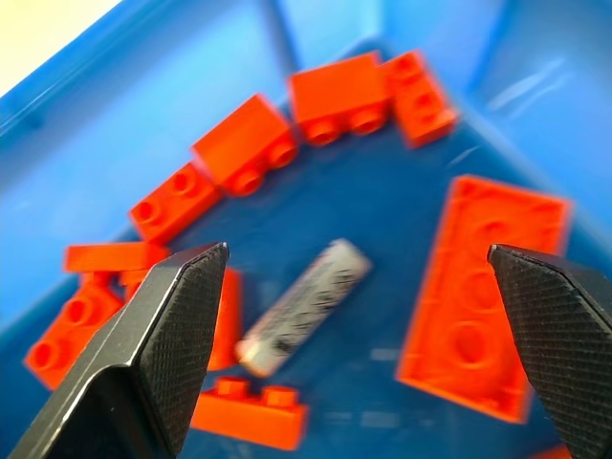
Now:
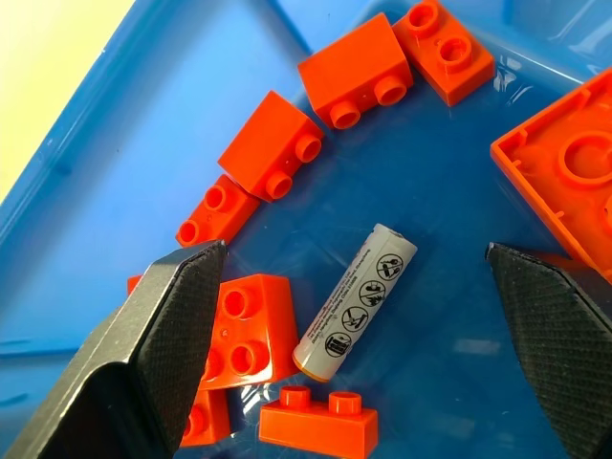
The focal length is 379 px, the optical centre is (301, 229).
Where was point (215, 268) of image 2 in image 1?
on the gripper
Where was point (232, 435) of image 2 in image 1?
hidden
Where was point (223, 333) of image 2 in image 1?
hidden
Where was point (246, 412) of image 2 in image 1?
hidden
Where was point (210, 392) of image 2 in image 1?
hidden
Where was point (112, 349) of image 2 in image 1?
on the gripper
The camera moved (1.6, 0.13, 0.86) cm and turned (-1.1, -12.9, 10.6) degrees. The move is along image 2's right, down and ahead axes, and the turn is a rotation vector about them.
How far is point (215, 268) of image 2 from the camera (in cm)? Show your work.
Same point in image 1: it moves with the camera, so can't triangulate
Depth ≈ 9.3 cm
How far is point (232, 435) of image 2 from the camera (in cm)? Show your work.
Same point in image 1: hidden, so can't triangulate
Depth ≈ 12.5 cm
